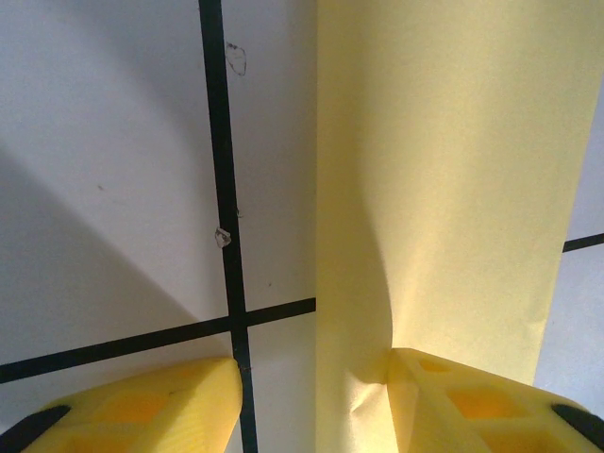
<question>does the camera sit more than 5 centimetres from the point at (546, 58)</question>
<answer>Yes.</answer>
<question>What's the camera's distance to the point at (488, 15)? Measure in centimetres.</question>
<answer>8.6 centimetres.</answer>
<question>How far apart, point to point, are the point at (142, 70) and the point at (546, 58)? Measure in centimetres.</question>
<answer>9.8 centimetres.</answer>
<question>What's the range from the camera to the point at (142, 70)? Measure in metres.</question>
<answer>0.065 metres.</answer>
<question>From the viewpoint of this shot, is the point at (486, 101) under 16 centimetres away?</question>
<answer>Yes.</answer>
